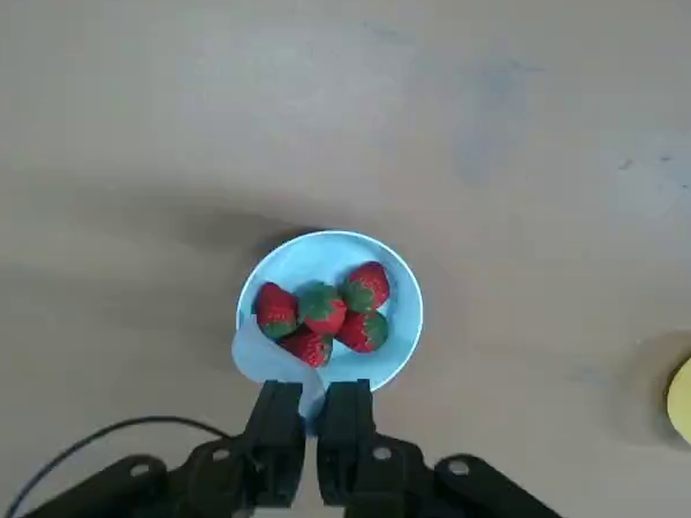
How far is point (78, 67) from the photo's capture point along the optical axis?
0.869 ft

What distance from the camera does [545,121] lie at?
1.055 feet

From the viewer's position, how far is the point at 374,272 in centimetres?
30.0

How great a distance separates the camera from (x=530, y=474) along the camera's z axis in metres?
0.41

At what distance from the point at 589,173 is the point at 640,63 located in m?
0.08

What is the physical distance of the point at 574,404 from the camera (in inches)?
15.51

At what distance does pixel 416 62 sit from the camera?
0.973 ft

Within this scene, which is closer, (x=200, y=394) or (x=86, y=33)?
(x=86, y=33)

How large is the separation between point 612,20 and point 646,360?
285 mm

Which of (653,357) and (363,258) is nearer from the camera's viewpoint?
(363,258)

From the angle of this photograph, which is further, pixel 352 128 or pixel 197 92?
pixel 352 128

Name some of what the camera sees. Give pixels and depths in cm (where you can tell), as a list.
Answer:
- blue bowl (405, 345): 30.1 cm
- spoon (275, 357)
- strawberries (323, 310): 28.6 cm

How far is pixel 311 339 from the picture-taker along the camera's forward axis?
0.30m

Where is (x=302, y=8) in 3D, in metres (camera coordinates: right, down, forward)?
(-0.027, -0.156, 0.277)

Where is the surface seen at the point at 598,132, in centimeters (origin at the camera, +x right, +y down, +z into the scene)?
(18.8, -9.4, 33.1)

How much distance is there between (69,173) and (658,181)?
0.43 m

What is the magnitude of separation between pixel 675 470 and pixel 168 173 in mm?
537

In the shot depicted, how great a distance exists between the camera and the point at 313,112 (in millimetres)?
294
